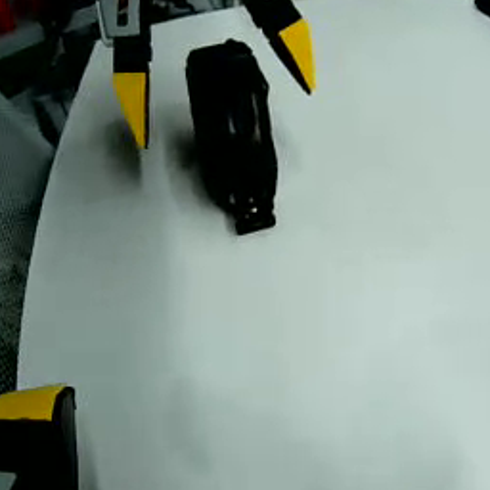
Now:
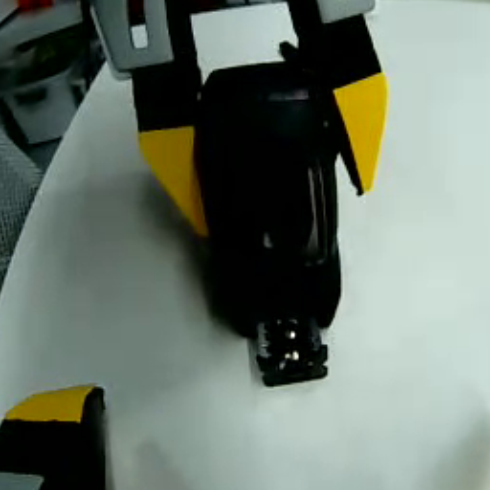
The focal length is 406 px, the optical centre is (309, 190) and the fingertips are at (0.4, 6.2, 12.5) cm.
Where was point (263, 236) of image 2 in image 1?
[228, 122]
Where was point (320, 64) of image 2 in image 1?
[266, 19]
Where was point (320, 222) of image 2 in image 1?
[266, 122]
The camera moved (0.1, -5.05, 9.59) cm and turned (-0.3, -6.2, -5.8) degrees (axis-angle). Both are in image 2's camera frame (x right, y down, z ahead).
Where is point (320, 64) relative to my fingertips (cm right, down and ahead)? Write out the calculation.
Same point in image 1: (266, 19)
Lens distortion: too large to triangulate
Estimated depth ~ 14.3 cm
Right of the camera ~ 0.4 cm
Down from the camera ~ -4.6 cm
Offset = (right, down, depth) - fingertips = (0.4, -4.6, 14.3) - (0.4, 6.2, 12.5) = (0.0, -10.8, 1.8) cm
Is that point where the fingertips would close? no
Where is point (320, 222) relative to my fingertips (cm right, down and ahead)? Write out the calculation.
Same point in image 1: (266, 122)
Lens distortion: small
Without the rotation = (266, 122) rotated by (0.3, 6.2, 5.8) degrees = (317, 118)
Parallax in y = 118 - 222 = -104 px
Pixels from centre = 118 - 190 = -72 px
Depth = (focal length * move down - pixels from centre * move ahead) / parallax = (406 * (-5.05) - (-72) * 9.59) / (-104) = (-2050.3 - (-690.48)) / (-104) = -1359.82 / (-104) = 13.1 cm
Right of the camera = (x - centre x) * depth / focal length = (320 - 309) * 13.1 / 406 = 0.4 cm
Down from the camera = (y - centre y) * depth / focal length = (222 - 190) * 13.1 / 406 = 1.0 cm
Offset = (right, down, depth) - fingertips = (0.4, 1.0, 13.1) - (0.4, 6.2, 12.5) = (0.0, -5.2, 0.6) cm
Is that point where the fingertips would close? no
